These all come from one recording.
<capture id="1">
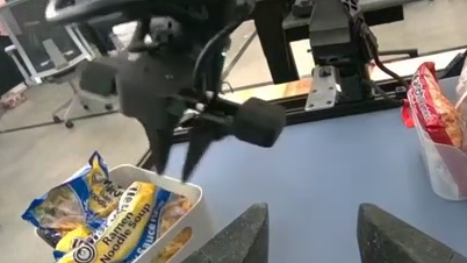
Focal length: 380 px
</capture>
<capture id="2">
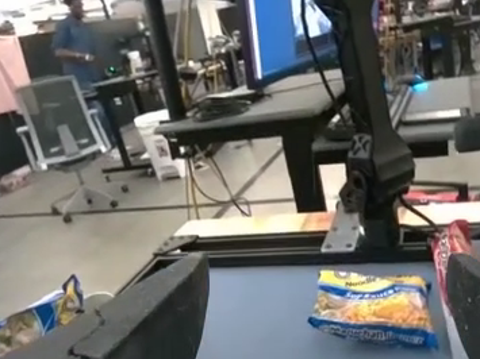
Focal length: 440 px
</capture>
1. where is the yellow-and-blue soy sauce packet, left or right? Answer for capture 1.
Left.
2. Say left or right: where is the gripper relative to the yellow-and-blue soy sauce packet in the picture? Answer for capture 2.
Left.
